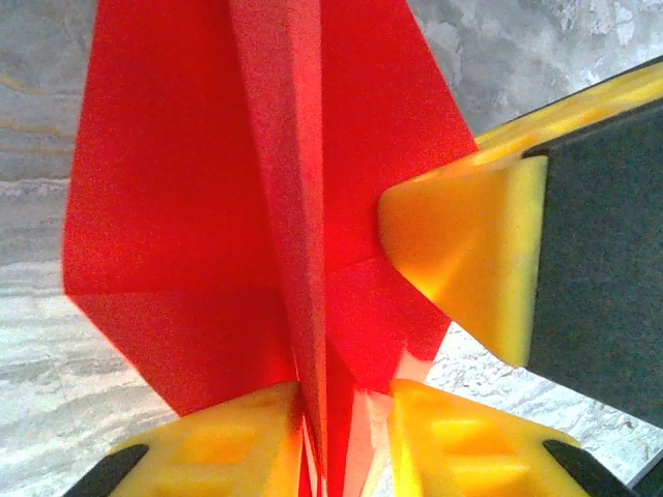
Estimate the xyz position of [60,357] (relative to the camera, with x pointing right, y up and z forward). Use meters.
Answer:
(-0.057, -0.023, 0.084)

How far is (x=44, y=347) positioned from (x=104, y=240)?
0.025 m

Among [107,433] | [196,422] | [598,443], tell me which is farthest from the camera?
[598,443]

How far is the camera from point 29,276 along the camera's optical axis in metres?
0.078

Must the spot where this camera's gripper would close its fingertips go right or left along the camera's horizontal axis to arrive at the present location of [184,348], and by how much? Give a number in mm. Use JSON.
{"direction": "left", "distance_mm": 34}

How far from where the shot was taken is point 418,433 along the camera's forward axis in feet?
0.215

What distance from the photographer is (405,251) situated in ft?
0.284

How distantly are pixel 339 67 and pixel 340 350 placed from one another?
0.066 metres

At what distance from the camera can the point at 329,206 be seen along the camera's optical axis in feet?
0.308

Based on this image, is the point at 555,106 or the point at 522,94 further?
the point at 522,94

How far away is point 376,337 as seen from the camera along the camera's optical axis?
102 millimetres

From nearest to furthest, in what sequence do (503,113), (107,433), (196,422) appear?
(196,422) < (107,433) < (503,113)

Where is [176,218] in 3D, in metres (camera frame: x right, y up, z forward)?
(-0.033, 0.006, 0.084)

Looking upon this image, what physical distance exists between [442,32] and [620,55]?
92mm

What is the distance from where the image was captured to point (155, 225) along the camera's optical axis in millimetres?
83

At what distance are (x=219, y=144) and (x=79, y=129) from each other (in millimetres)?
26

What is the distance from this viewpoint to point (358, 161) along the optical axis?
93 millimetres

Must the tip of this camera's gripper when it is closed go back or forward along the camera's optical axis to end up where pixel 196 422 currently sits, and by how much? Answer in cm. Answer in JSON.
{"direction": "back", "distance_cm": 2.3}

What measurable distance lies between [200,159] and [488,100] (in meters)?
0.092

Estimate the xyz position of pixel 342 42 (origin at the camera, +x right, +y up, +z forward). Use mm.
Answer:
(1, 46, 89)

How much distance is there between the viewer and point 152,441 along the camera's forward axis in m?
0.065

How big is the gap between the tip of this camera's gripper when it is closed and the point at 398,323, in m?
0.024

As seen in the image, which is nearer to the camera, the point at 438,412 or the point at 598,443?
the point at 438,412

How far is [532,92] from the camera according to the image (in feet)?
0.448

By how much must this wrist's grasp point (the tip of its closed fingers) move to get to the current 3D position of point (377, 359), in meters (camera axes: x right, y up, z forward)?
(0.009, 0.007, 0.011)
